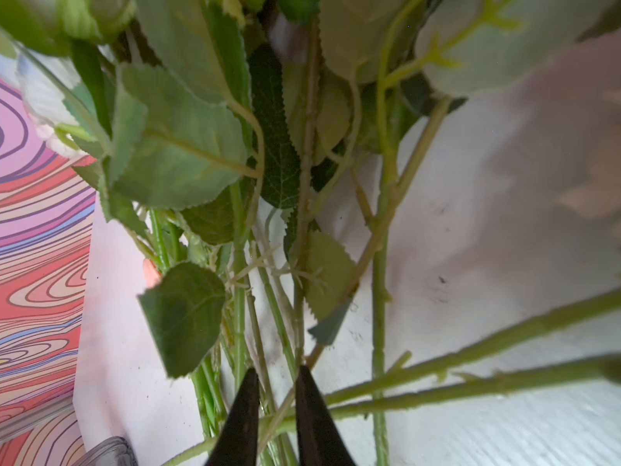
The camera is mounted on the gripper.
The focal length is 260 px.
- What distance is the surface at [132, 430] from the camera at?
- Approximately 0.354 meters.
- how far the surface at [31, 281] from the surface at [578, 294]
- approx 0.656 meters
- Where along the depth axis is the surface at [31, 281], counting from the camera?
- About 0.395 meters from the camera.
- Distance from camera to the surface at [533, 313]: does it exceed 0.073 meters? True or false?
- True.
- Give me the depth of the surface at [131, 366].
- Maybe 0.329 meters.
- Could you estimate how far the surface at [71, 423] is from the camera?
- Close to 0.634 meters.
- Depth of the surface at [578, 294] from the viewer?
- It's roughly 0.094 meters from the lens.
